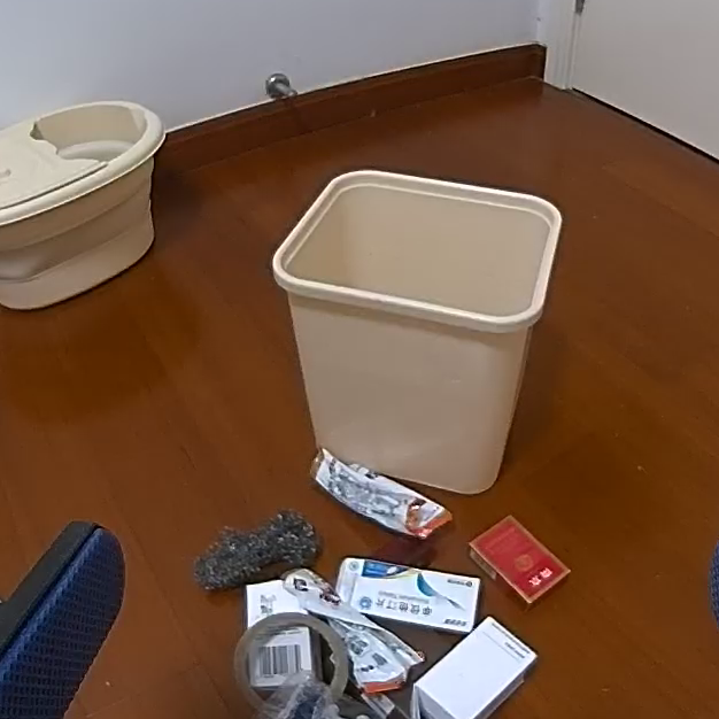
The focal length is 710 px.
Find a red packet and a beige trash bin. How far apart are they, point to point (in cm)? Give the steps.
Red packet: pixel (518, 558), depth ≈ 66.0 cm
Beige trash bin: pixel (416, 334), depth ≈ 60.0 cm
Difference across the image ≈ 24.0 cm
Depth difference = 66.0 - 60.0 = 6.0 cm
Straight-line distance = √(difference across the image² + depth difference²) = √(24.0² + 6.0²) = 24.7 cm
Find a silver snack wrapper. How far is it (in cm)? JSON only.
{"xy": [376, 493], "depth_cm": 69.8}
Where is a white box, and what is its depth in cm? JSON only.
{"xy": [476, 673], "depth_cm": 50.9}
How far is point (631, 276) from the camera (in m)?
1.029
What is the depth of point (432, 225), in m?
0.741
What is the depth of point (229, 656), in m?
0.583
